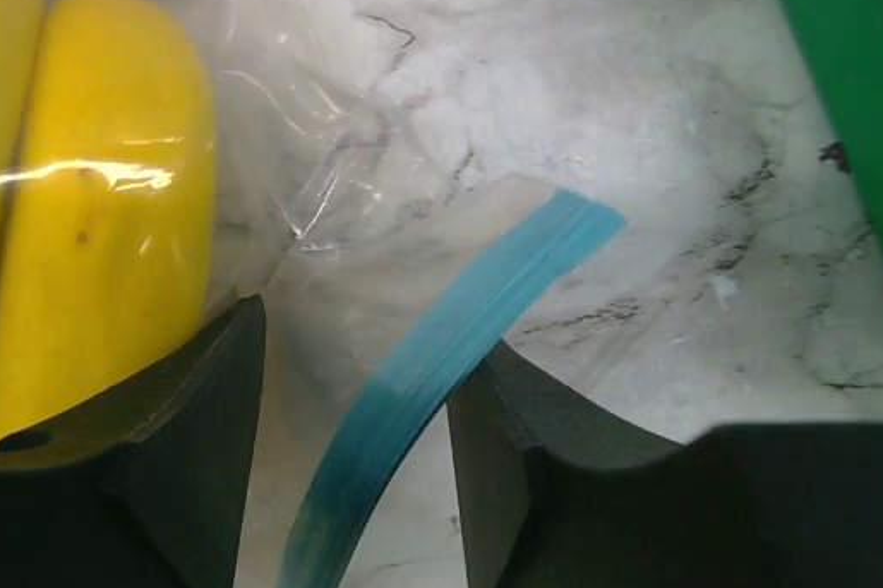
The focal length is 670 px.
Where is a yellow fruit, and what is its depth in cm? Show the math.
Pixel: (105, 264)
Endpoints: (10, 213), (209, 249)
Apparent size = √((209 - 10)² + (249 - 213)²) = 202 px
Real size ≈ 3.5 cm
Depth = focal length × real size / apparent size = 670 × 3.5 / 202 = 11.6 cm
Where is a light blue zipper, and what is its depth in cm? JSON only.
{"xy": [492, 290], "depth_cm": 18.2}
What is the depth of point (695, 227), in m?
0.181
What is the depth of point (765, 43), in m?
0.177
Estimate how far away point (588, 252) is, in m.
0.183
